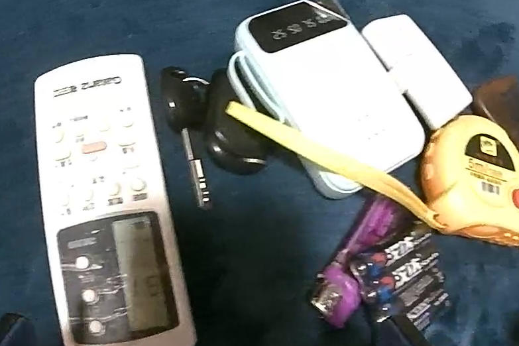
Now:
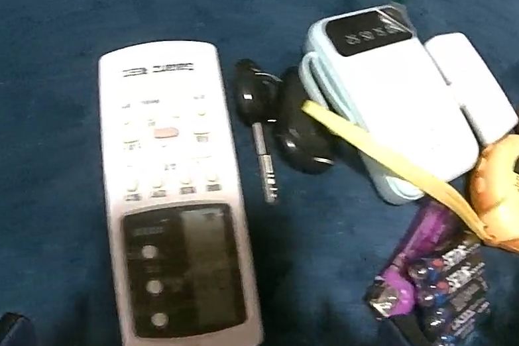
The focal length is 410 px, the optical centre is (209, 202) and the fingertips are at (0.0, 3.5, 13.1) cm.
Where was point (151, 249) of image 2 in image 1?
[84, 260]
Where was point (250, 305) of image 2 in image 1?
[181, 309]
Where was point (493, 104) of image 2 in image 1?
[442, 86]
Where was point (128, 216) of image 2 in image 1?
[62, 230]
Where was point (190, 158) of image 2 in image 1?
[117, 169]
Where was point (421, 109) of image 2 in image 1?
[356, 98]
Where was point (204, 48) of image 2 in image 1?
[131, 60]
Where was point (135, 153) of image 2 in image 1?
[66, 169]
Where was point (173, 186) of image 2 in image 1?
[102, 198]
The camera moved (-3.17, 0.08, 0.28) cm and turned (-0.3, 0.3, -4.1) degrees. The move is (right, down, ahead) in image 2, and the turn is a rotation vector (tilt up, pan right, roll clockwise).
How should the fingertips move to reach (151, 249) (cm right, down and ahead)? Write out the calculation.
In image 1: (84, 260)
Lens distortion: small
Corrected for the turn = (84, 260) rotated by (0.3, -0.3, 4.1) degrees = (78, 249)
Disparity in x = 78 - 151 = -73 px
Pixels from centre = 78 - 209 = -131 px
Depth = (focal length × move right - pixels from centre × move ahead) / disparity = (410 × (-3.17) - (-131) × 0.28) / (-73) = (-1299.7 - (-36.68)) / (-73) = -1263.02 / (-73) = 17.3 cm
Right of the camera = (x - centre x) × depth / focal length = (151 - 209) × 17.3 / 410 = -2.4 cm
Down from the camera = (y - centre y) × depth / focal length = (249 - 202) × 17.3 / 410 = 2.0 cm
Offset = (right, down, depth) - fingertips = (-2.4, 2.0, 17.3) - (0.0, 3.5, 13.1) = (-2.4, -1.5, 4.2) cm
Would the fingertips close on that exact spot? no
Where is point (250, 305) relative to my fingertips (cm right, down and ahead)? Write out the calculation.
In image 1: (181, 309)
Lens distortion: small
Corrected for the turn = (181, 309) rotated by (0.3, -0.3, 4.1) degrees = (171, 304)
Disparity in x = 171 - 250 = -79 px
Pixels from centre = 171 - 209 = -38 px
Depth = (focal length × move right - pixels from centre × move ahead) / disparity = (410 × (-3.17) - (-38) × 0.28) / (-79) = (-1299.7 - (-10.64)) / (-79) = -1289.06 / (-79) = 16.3 cm
Right of the camera = (x - centre x) × depth / focal length = (250 - 209) × 16.3 / 410 = 1.6 cm
Down from the camera = (y - centre y) × depth / focal length = (305 - 202) × 16.3 / 410 = 4.1 cm
Offset = (right, down, depth) - fingertips = (1.6, 4.1, 16.3) - (0.0, 3.5, 13.1) = (1.6, 0.6, 3.2) cm
Would the fingertips close on that exact spot? no
